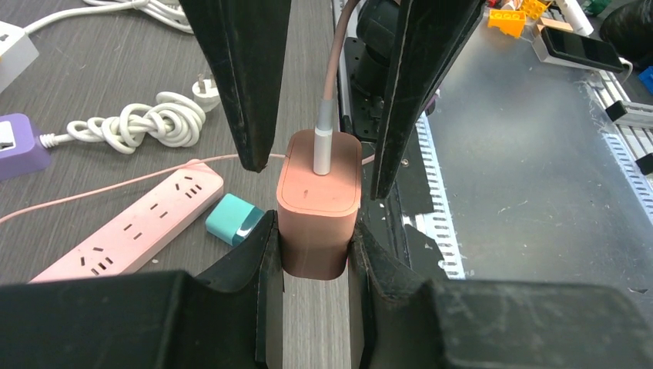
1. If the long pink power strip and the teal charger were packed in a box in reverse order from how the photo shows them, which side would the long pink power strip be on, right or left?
right
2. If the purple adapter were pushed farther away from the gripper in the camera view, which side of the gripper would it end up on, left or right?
left
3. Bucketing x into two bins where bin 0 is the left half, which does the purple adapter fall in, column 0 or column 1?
column 0
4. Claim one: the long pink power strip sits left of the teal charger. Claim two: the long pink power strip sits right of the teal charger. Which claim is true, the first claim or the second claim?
the first claim
